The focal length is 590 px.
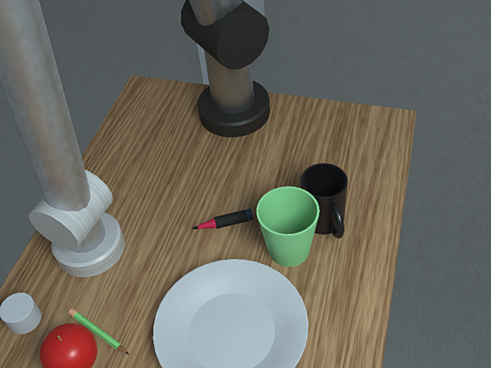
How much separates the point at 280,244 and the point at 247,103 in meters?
0.317

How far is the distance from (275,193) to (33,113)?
34.6 cm

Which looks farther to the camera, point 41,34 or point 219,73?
point 219,73

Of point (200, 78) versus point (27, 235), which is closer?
point (27, 235)

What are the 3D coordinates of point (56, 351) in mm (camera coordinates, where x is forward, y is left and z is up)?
(726, 232, -206)

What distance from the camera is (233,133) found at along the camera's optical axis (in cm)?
102.5

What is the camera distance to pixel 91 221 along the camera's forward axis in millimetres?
807

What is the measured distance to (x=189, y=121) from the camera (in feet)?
3.521

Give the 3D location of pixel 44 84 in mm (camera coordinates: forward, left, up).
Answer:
(615, 209, 103)

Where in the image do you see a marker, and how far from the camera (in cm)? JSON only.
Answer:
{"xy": [227, 220], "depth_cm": 89.9}

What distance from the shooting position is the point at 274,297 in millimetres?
813

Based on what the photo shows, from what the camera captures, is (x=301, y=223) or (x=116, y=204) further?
(x=116, y=204)

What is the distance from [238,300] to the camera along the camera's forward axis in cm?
82.2

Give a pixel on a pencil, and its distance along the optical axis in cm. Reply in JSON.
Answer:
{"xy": [97, 330], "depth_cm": 80.1}

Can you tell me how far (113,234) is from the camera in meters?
0.874

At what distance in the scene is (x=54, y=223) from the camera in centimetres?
78.1

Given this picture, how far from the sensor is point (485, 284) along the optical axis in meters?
1.717

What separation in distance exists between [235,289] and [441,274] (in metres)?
1.099

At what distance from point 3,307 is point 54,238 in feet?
0.380
